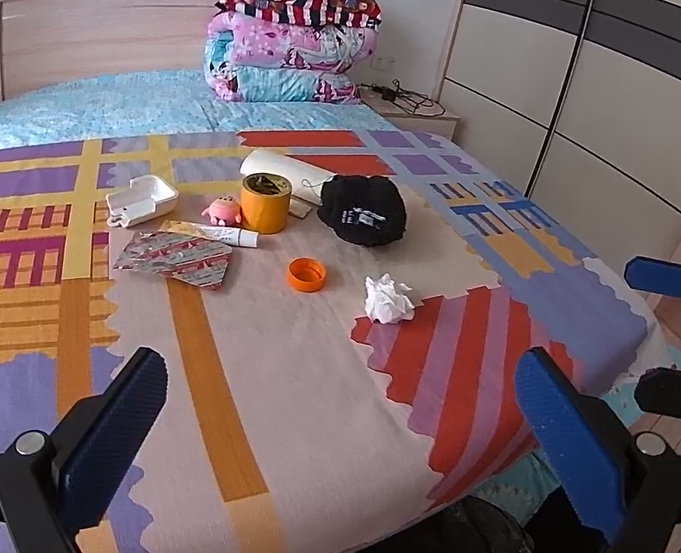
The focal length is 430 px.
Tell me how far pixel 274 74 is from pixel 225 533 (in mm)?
1614

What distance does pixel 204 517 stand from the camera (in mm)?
191

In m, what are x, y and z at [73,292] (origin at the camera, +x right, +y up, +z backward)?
(-0.205, -0.017, -0.285)

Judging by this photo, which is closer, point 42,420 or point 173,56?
point 42,420

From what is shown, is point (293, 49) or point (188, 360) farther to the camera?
point (293, 49)

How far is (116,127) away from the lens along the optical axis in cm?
115.1

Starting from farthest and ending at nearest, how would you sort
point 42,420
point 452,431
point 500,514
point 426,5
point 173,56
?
point 426,5 > point 173,56 > point 500,514 > point 452,431 > point 42,420

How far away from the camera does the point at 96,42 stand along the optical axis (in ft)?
4.724

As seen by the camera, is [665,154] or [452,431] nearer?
[452,431]

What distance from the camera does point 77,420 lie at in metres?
0.076

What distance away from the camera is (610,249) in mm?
1647

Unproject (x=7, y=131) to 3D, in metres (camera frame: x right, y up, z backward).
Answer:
(-1.102, 0.443, -1.033)

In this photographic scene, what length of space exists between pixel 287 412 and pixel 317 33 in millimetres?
1584

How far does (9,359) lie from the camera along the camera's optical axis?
0.730ft

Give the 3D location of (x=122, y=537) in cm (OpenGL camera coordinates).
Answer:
(-11.0, -13.6, -16.9)

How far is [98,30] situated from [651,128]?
2389 mm

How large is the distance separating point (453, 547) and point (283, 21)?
1633 mm

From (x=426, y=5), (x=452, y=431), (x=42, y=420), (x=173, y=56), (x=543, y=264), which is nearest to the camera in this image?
(x=42, y=420)

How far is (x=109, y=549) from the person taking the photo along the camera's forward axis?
0.162 m

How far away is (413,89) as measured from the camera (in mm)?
2319

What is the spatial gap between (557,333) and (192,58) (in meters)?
1.925

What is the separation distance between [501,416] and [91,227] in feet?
1.237

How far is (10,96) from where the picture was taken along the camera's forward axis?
4.496 feet
